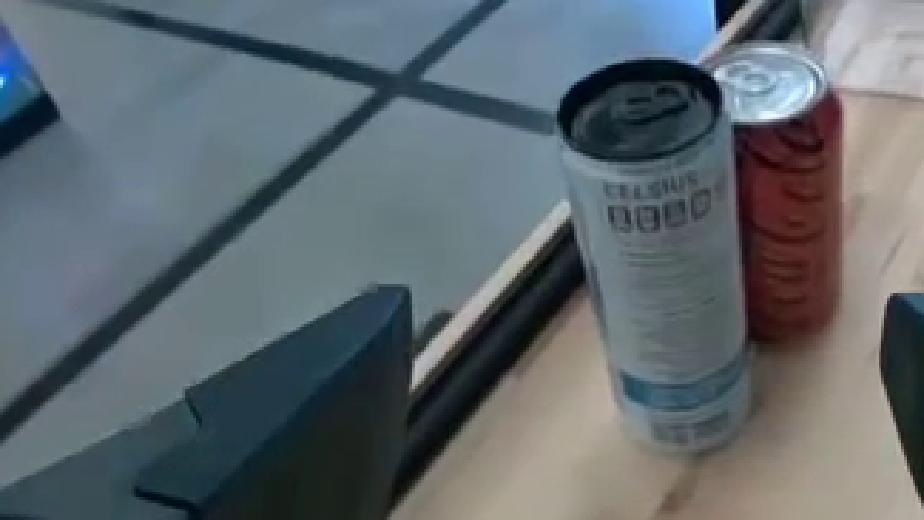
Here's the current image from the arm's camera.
### Say the depth of the silver can seen at [661, 260].
1: 533 millimetres
2: 301 millimetres
2

### From the wrist camera view, how far is the red can seen at [786, 188] from the fingertips?
1: 376 millimetres
2: 251 millimetres
2

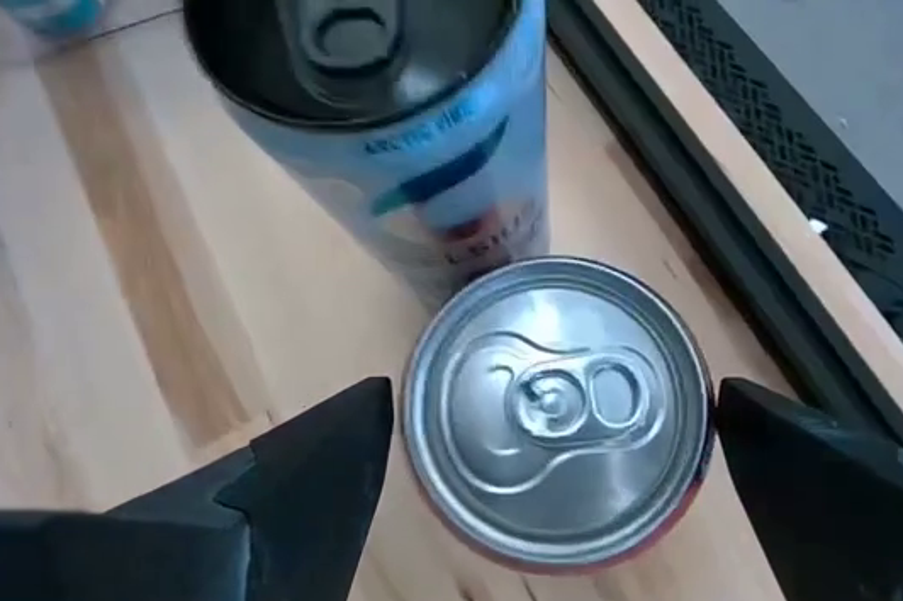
### Say the depth of the silver-blue can seen at [396, 126].
1: 78 millimetres
2: 143 millimetres
1

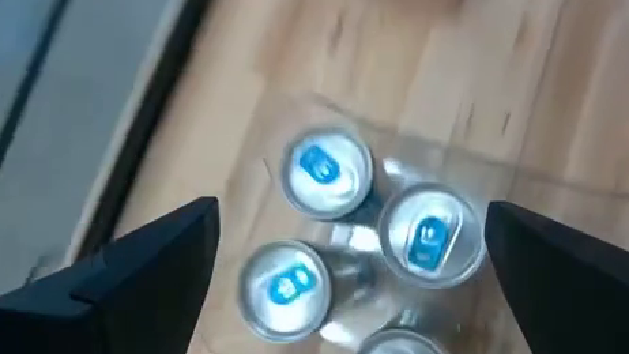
### Say the depth of the can tops seen at [327, 169].
1: 403 millimetres
2: 234 millimetres
3: 697 millimetres
2

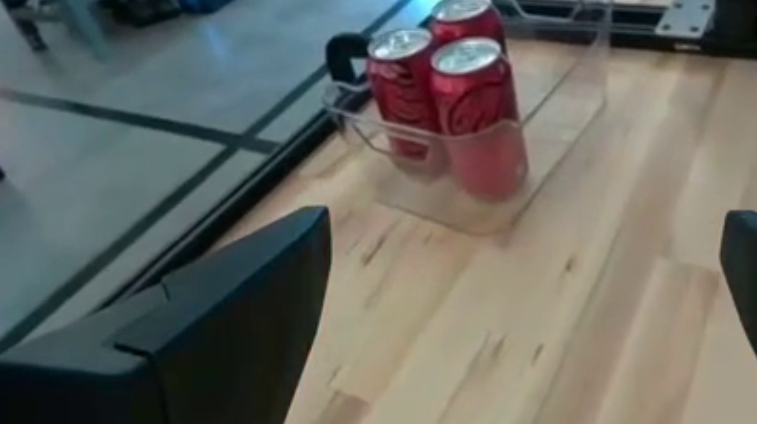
### Say the depth of the red soda cans seen at [452, 111].
1: 987 millimetres
2: 687 millimetres
3: 478 millimetres
4: 332 millimetres
3

